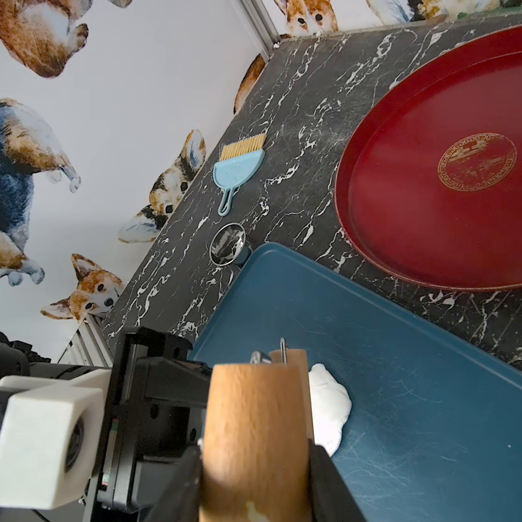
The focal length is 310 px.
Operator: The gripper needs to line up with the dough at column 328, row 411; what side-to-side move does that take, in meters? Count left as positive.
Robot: -0.075
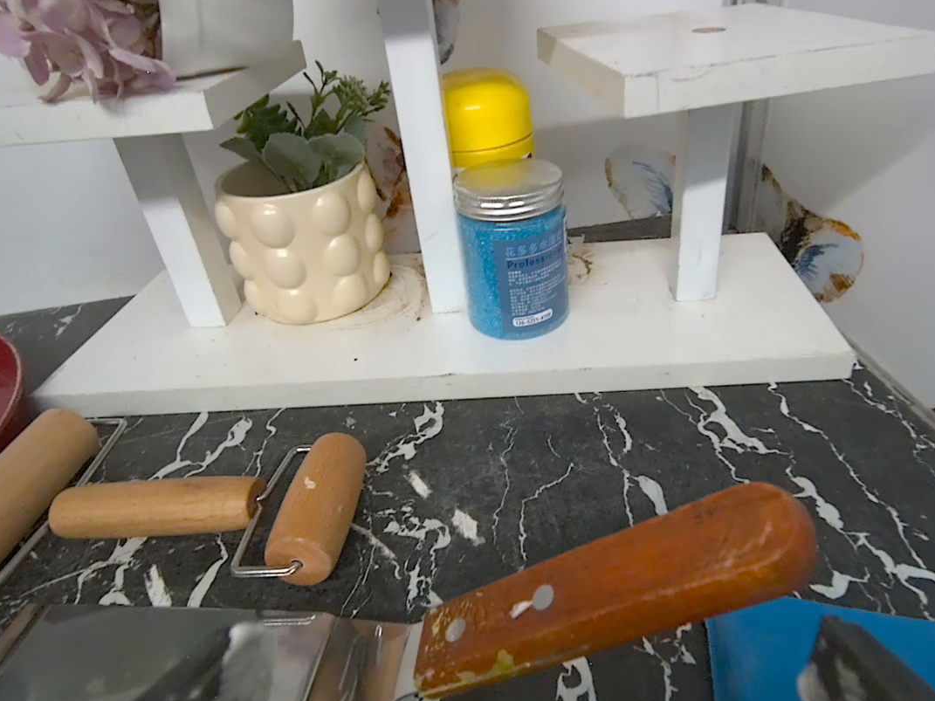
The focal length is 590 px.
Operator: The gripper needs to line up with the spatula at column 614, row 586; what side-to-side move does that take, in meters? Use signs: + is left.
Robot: -0.018
